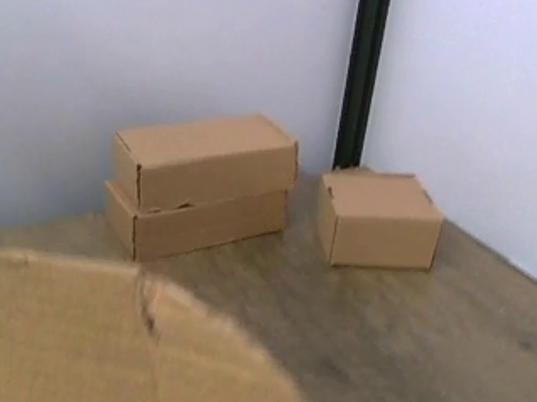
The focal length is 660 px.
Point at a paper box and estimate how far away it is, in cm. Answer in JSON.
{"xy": [159, 233], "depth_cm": 68.4}
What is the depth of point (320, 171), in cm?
99.2
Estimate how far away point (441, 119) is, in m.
0.816
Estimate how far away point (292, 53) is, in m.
0.868
